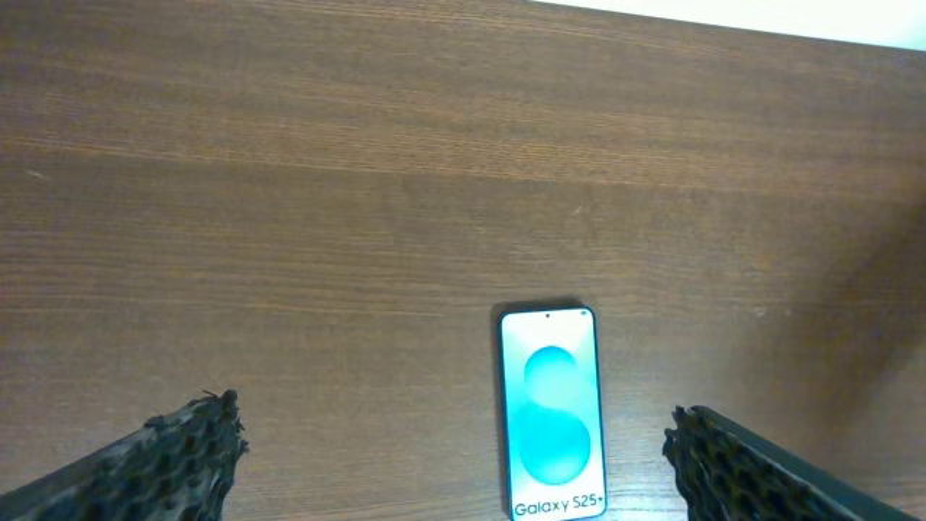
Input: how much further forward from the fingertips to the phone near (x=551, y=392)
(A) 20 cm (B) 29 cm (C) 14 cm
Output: A
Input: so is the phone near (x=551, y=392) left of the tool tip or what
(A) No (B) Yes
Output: A
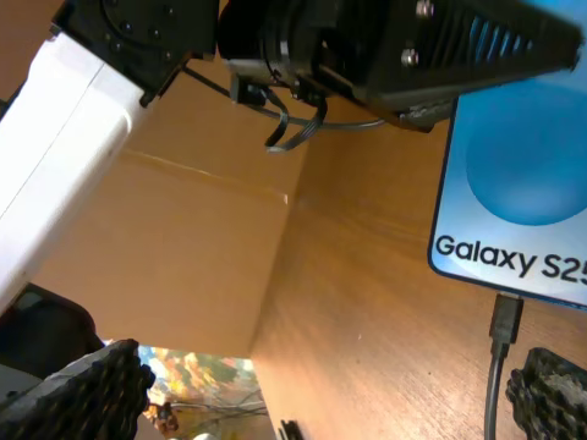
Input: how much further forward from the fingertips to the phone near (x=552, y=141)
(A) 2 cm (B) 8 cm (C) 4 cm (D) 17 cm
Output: B
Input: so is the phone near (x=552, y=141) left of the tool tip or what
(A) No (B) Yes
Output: A
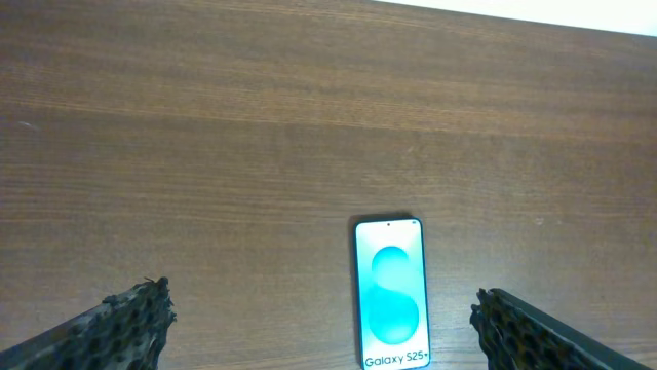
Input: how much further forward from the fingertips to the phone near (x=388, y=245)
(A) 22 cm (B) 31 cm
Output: A
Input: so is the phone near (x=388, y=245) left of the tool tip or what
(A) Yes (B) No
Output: B
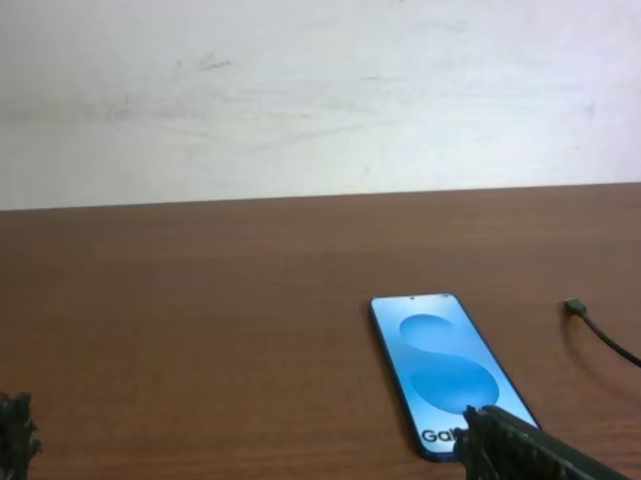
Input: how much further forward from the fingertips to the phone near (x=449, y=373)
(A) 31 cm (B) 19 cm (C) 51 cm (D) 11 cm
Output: B
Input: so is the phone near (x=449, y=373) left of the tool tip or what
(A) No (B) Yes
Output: A
